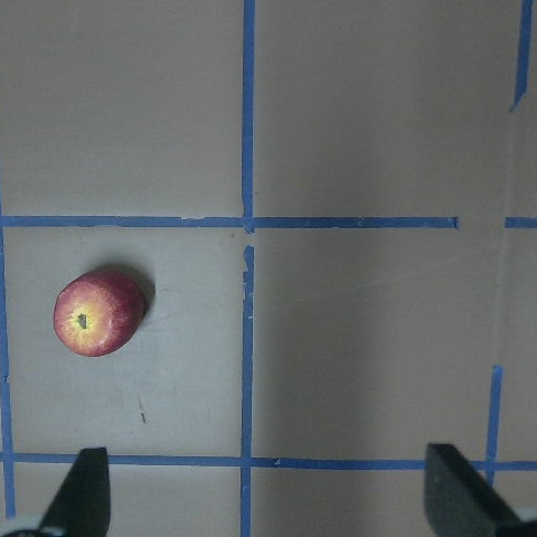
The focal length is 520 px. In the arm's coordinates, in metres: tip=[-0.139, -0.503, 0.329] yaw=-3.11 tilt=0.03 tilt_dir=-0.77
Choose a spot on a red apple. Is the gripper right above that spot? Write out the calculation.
Red apple: pixel (97, 313)
Where the gripper would land: (247, 299)
Gap right in the picture ≈ -0.126 m
Gap up in the picture ≈ -0.001 m
Picture right, in the arm's axes = (cos(yaw), sin(yaw)) = (cos(-3.11), sin(-3.11)) = (-1.000, -0.032)
Picture up, in the arm's axes = (-sin(yaw), cos(yaw)) = (0.032, -1.000)
Move = gap right * picture right + gap up * picture up = -0.126 * (-1.000, -0.032) + (-0.001) * (0.032, -1.000) = (0.126, 0.005) m
Goal = tip + move = (-0.139, -0.503) + (0.126, 0.005) = (-0.013, -0.498) m
Distance to move = sqrt(0.126^2 + 0.005^2) = 0.126 m
Lined up (within 0.02 m)? 0.126 >= 0.02, so no
